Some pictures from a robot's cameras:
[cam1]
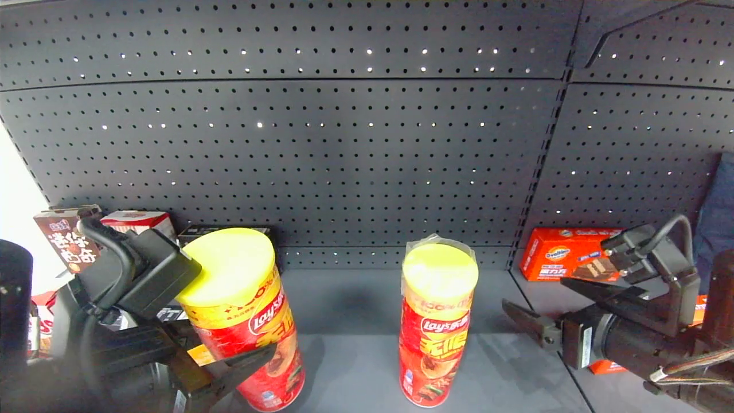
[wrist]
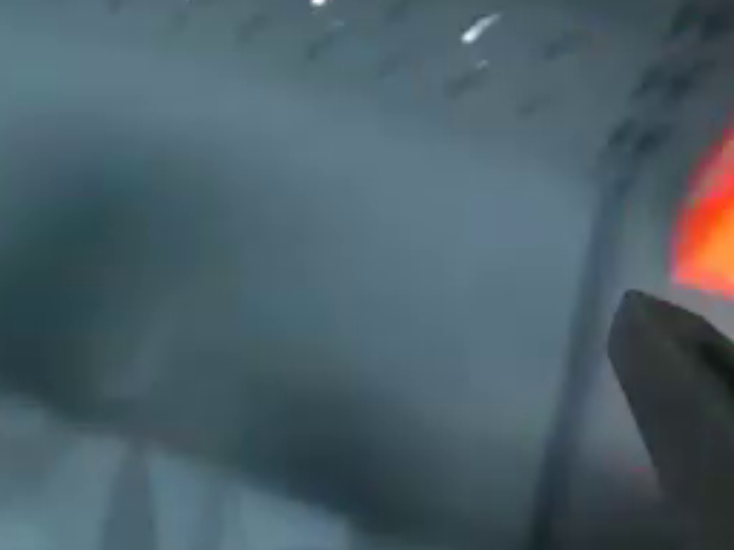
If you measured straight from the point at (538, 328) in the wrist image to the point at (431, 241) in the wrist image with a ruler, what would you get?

42 mm

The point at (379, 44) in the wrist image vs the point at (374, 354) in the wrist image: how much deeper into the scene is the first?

45 mm

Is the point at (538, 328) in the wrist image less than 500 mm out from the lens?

Yes

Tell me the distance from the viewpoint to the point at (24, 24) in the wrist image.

329 mm

